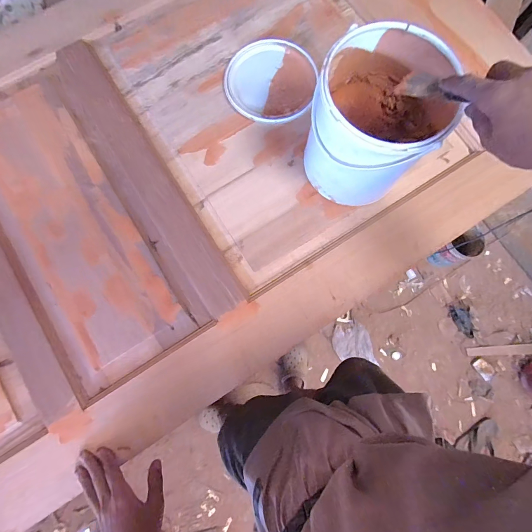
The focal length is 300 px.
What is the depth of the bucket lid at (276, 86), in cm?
57.2
